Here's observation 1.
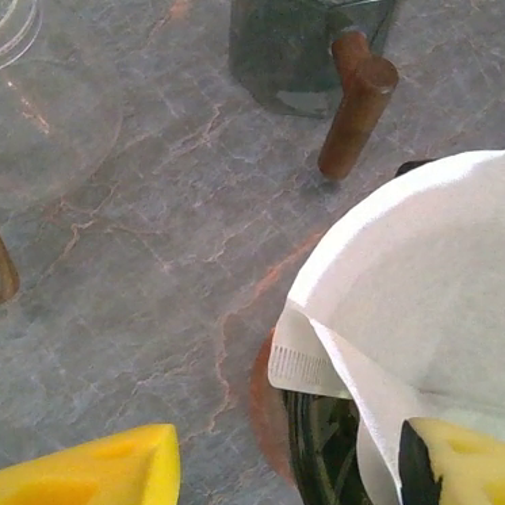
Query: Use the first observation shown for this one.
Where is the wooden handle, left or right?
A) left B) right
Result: B
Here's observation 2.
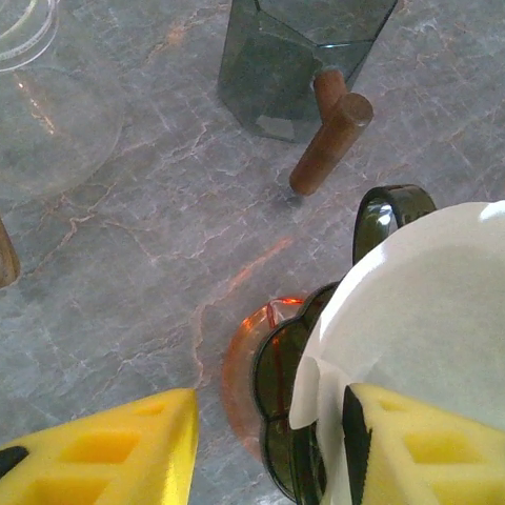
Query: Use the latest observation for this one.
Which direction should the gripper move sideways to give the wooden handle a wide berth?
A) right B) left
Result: B
